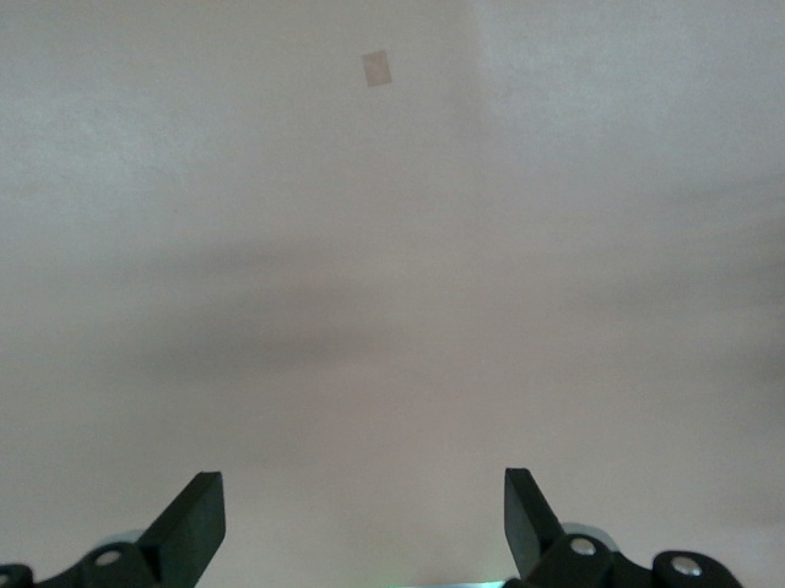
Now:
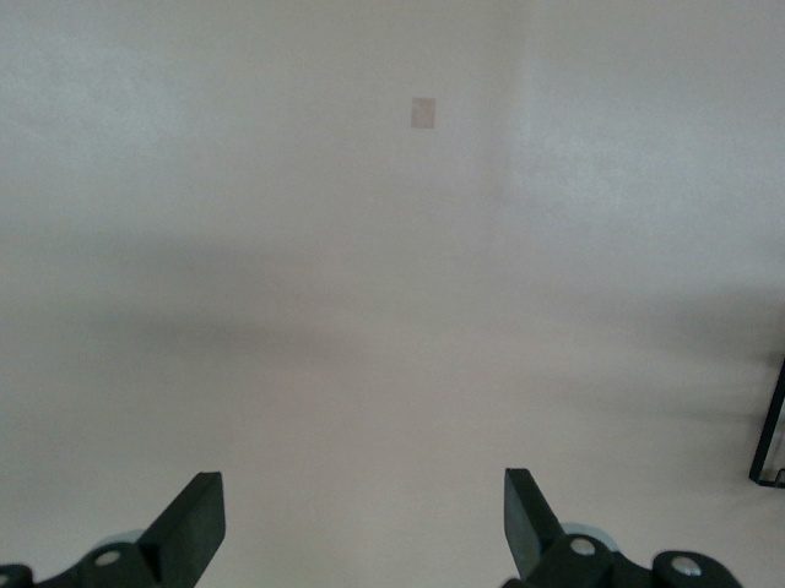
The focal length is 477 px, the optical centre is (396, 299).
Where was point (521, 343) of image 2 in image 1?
[542, 277]
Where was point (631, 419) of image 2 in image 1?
[678, 326]
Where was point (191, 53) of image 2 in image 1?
[135, 78]
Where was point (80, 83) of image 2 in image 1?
[46, 140]
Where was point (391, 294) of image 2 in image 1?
[396, 262]
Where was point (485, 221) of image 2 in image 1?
[471, 162]
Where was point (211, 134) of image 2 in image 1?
[178, 153]
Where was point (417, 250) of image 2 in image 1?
[410, 211]
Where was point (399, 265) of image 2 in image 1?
[396, 231]
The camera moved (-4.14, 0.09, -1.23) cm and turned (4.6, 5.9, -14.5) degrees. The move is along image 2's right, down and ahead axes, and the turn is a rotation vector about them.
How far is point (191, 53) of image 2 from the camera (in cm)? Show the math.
Same point in image 1: (135, 78)
Lens distortion: small
With the camera's turn undone = (135, 78) rotated by (-4.6, -5.9, 14.5) degrees = (142, 47)
Parallax in x = 142 − 191 = -49 px
Pixels from centre = 142 − 396 = -254 px
Depth = (focal length × move right − pixels from centre × move ahead) ÷ parallax = (477 × (-4.14) − (-254) × (-1.23)) ÷ (-49) = (-1974.78 − 312.42) ÷ (-49) = -2287.2 ÷ (-49) = 46.7 cm
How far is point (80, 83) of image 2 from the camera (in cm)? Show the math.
Same point in image 1: (46, 140)
Lens distortion: small
With the camera's turn undone = (46, 140) rotated by (-4.6, -5.9, 14.5) degrees = (28, 78)
Parallax in x = 28 − 80 = -52 px
Pixels from centre = 28 − 396 = -368 px
Depth = (focal length × move right − pixels from centre × move ahead) ÷ parallax = (477 × (-4.14) − (-368) × (-1.23)) ÷ (-52) = (-1974.78 − 452.64) ÷ (-52) = -2427.42 ÷ (-52) = 46.7 cm
